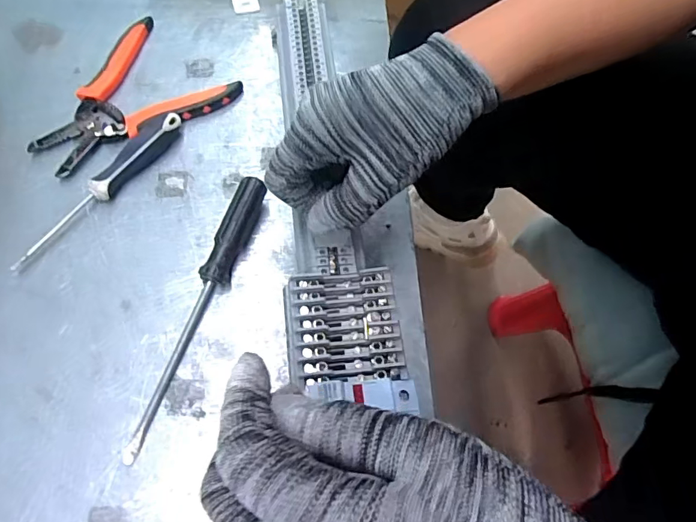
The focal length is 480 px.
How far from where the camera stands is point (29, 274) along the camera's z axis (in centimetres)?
32.2

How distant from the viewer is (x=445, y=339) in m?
0.808

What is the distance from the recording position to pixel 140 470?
11.22 inches

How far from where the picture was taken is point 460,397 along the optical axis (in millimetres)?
755

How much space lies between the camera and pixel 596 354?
0.470 m

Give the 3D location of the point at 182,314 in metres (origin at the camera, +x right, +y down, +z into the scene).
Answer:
(-0.114, 0.037, 0.324)

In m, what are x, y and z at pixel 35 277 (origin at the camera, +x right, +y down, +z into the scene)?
(-0.219, 0.011, 0.323)

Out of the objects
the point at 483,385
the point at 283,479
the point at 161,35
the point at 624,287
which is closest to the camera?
the point at 283,479

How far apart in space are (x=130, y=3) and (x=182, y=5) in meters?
0.049

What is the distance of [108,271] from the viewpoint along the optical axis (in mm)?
330

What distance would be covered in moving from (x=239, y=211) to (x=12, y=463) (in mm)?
208

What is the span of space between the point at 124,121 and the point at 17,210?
104mm

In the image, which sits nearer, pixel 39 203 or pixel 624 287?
pixel 39 203

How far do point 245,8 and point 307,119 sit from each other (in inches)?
10.36

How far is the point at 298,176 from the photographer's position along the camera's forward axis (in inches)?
10.57

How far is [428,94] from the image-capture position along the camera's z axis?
0.801 feet

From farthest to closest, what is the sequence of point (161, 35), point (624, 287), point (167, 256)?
point (624, 287)
point (161, 35)
point (167, 256)

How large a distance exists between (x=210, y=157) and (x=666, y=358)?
0.427 meters

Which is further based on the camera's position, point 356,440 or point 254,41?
point 254,41

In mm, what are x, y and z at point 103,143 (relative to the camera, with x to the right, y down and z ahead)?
(-194, -94, 366)

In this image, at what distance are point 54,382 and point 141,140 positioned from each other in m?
0.182

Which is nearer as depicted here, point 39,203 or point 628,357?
point 39,203

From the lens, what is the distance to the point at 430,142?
0.818ft
